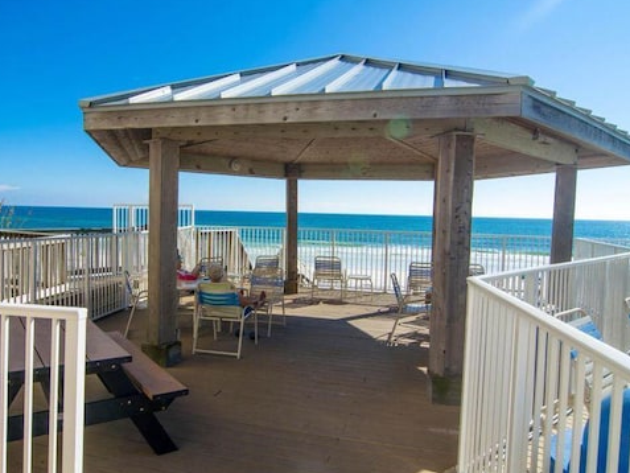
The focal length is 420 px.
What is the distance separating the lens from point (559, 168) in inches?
222

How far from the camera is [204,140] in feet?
14.0

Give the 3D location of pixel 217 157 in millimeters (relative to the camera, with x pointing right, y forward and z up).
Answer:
(-1542, 6417, 1235)

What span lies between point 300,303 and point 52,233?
24.0 feet

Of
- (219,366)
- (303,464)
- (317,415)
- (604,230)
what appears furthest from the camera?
(604,230)

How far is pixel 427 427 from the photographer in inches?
131

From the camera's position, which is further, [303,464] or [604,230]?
[604,230]

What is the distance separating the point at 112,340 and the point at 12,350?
2.19ft

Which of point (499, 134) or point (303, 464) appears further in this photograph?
point (499, 134)

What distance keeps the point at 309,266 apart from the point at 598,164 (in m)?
5.84

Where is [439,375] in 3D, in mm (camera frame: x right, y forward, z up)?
(1075, 3829, -1221)

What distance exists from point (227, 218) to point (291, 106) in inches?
1849

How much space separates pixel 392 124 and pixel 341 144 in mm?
2649

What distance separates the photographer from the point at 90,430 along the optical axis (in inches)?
116

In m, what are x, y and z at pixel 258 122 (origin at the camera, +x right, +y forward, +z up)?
(-0.49, 3.53, 0.98)

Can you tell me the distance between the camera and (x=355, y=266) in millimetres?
9407

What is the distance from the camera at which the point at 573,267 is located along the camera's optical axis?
380cm

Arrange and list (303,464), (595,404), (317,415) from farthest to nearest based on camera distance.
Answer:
(317,415), (303,464), (595,404)

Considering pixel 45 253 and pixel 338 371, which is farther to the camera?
pixel 45 253

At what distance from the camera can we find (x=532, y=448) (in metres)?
1.49

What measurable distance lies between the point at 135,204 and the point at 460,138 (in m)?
8.48

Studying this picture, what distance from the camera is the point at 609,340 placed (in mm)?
4761

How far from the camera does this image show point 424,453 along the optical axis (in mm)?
2945
